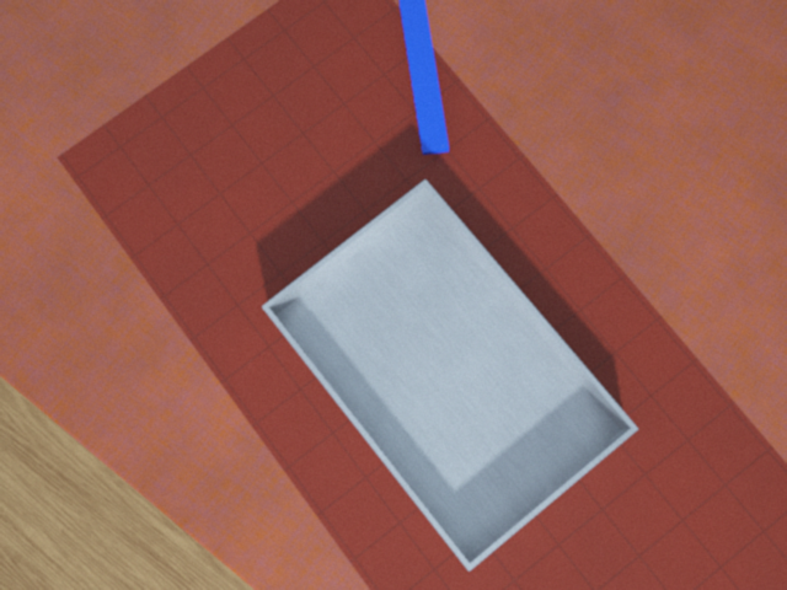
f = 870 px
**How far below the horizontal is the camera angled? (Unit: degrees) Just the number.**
79

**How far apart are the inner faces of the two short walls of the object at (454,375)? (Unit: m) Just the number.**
0.171

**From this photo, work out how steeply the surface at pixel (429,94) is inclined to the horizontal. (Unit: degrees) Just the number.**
0

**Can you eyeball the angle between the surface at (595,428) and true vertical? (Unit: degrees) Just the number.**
90

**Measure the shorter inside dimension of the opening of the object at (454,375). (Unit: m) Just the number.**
0.109

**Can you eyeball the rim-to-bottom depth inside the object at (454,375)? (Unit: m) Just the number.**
0.024

